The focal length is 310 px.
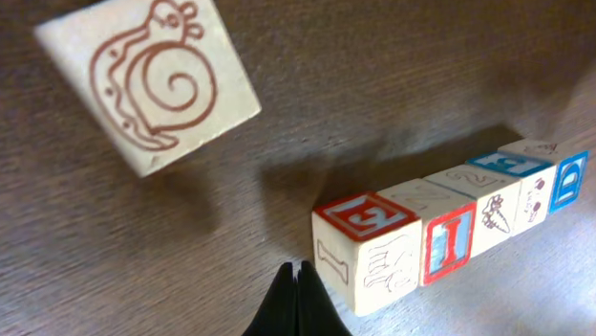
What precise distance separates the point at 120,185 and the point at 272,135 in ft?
0.16

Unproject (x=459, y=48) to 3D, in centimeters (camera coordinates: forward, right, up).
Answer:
(14.0, 7.4, 5.4)

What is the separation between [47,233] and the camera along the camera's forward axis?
0.276 feet

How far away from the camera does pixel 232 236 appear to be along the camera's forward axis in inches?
4.37

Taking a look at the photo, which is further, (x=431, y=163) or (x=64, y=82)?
(x=431, y=163)

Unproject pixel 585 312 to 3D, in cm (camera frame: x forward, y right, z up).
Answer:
(34.0, 32.0, -16.0)

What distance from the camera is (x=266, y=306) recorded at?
0.07m

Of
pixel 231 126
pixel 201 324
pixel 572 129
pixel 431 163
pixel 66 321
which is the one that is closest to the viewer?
pixel 231 126

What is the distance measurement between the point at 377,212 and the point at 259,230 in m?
0.04

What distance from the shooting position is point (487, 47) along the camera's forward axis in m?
0.15

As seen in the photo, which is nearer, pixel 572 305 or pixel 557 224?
pixel 557 224

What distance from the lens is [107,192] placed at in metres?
0.09

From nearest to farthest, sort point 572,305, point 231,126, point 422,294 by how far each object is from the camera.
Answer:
point 231,126, point 422,294, point 572,305

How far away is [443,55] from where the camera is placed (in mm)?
136

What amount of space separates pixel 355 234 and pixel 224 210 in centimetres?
4.5

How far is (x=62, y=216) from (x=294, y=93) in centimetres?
7.8

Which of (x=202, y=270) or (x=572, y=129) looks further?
(x=572, y=129)

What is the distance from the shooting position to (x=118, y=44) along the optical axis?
5.5 cm

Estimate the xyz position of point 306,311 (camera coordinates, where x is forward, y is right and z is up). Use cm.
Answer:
(6.7, 0.2, -3.1)

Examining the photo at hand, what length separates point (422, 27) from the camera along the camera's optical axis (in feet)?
0.41

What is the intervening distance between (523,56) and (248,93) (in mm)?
169

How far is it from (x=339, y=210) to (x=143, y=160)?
0.08 metres

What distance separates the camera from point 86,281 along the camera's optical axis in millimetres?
92
